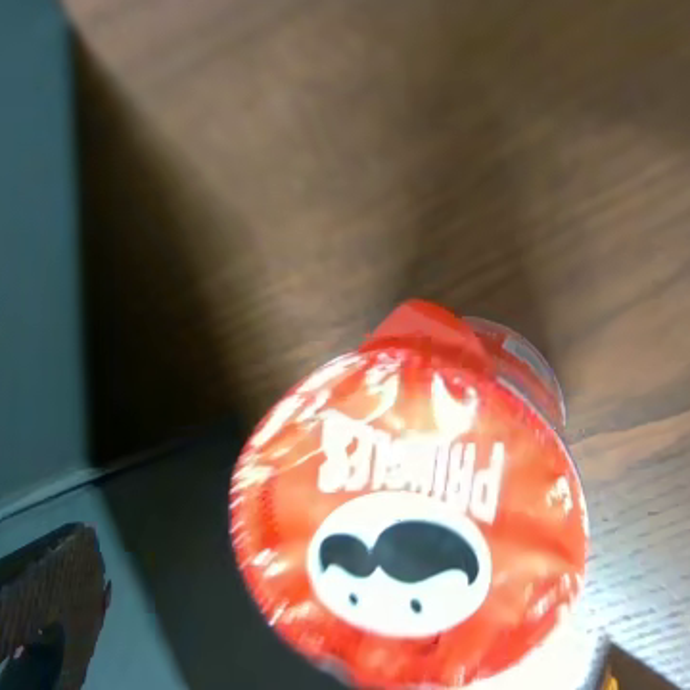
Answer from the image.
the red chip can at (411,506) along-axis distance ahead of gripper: 2.8 centimeters.
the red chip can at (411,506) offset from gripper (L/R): Right by 0.3 centimeters.
